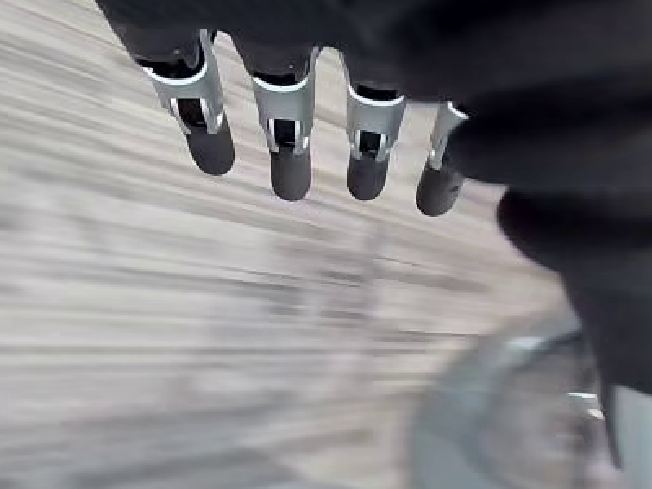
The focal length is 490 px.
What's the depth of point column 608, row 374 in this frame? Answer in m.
0.103 m

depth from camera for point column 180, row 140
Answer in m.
0.697 m

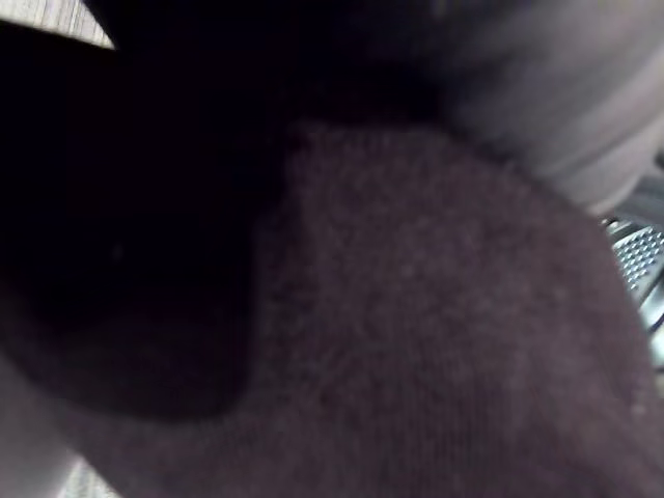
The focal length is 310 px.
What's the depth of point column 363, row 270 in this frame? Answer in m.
0.060 m

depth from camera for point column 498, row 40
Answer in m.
0.051 m

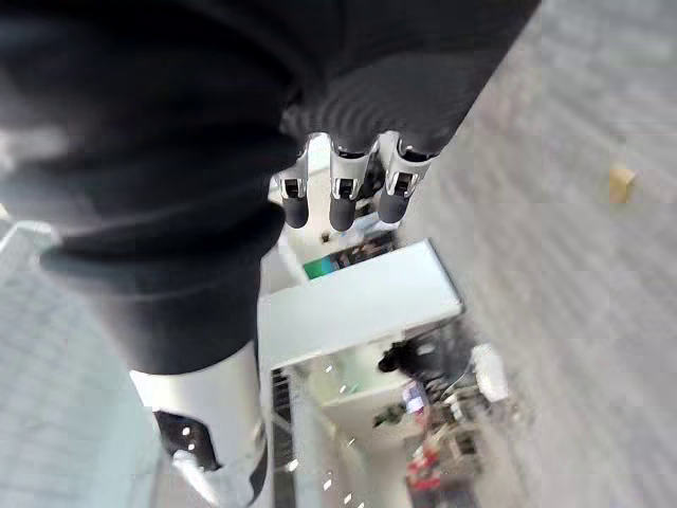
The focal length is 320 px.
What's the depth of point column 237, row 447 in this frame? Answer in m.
0.076 m

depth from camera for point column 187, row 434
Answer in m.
0.070 m

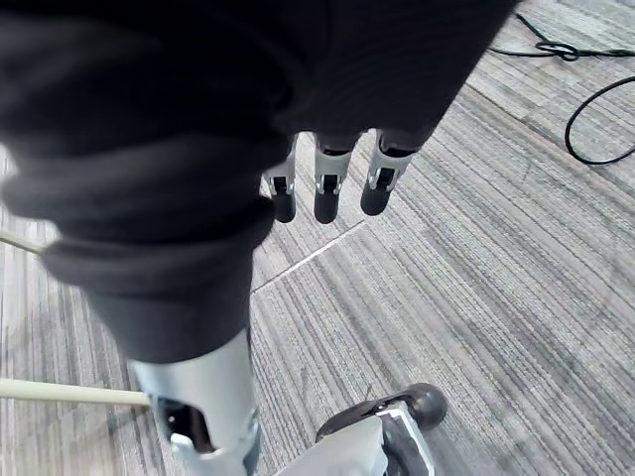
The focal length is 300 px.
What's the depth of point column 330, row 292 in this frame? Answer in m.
0.568 m

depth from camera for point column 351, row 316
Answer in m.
0.540 m

